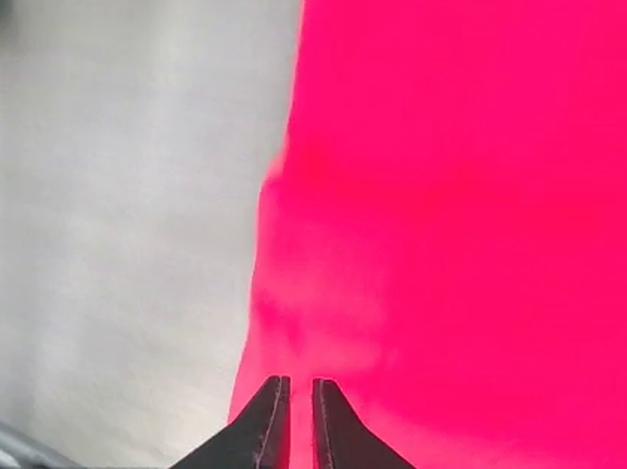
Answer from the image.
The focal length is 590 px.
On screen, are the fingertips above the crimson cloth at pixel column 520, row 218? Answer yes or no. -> No.
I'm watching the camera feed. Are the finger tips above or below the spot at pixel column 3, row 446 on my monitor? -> Above.
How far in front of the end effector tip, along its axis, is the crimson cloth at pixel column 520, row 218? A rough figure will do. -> Roughly 8 cm.
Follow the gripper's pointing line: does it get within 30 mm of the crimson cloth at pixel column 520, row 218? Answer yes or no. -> No.
